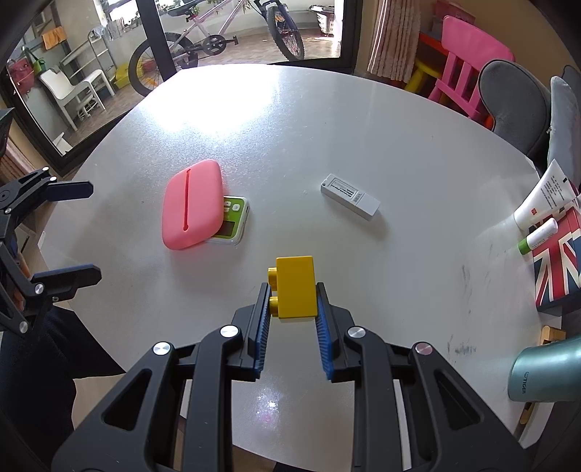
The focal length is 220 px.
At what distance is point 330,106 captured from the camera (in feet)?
0.913

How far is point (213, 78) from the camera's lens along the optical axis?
356mm

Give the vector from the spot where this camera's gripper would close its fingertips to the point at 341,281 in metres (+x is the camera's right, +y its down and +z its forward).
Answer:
(0.040, 0.001, 0.044)

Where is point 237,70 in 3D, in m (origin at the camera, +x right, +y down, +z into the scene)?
(-0.111, -0.342, 0.362)

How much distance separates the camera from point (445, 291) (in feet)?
0.531

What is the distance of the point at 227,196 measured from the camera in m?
0.206

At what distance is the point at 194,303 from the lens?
0.559 ft

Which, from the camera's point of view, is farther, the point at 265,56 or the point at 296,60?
the point at 265,56

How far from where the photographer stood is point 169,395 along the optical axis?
49 millimetres

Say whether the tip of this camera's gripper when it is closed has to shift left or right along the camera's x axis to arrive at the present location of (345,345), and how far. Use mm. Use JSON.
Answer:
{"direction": "right", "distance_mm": 19}

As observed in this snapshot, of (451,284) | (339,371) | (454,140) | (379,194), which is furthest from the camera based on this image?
(454,140)

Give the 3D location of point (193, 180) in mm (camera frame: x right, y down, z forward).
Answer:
(-96, -54, 202)

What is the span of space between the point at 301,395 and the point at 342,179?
0.193 meters

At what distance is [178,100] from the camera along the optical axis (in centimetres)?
32.7

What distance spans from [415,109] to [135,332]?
0.474 m

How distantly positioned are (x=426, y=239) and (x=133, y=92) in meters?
2.434

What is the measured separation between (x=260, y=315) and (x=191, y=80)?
0.509 m

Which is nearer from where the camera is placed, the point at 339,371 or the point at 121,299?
the point at 339,371

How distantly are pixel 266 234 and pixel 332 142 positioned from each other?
138 millimetres

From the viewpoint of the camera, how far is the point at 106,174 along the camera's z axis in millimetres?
256

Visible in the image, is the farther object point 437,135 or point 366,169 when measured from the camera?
point 437,135

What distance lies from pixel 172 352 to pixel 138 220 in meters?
0.205

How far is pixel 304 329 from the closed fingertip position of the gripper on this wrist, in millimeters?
47

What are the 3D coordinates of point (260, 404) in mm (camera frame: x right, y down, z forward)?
(-23, 129, 133)

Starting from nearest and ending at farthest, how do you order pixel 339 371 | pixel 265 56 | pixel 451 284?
pixel 339 371, pixel 451 284, pixel 265 56

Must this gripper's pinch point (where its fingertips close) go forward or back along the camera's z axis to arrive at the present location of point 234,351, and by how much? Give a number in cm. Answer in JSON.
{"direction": "back", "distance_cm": 5.8}

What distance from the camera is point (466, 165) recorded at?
0.741ft
